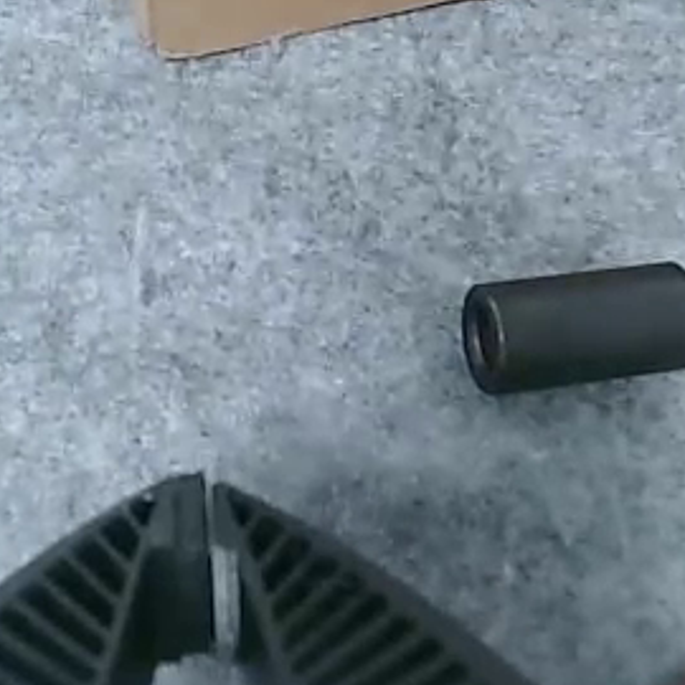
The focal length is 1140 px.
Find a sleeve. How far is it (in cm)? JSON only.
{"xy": [582, 326], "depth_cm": 17.8}
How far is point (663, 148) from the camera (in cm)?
21.4
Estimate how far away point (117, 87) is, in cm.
21.1
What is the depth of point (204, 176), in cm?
20.4
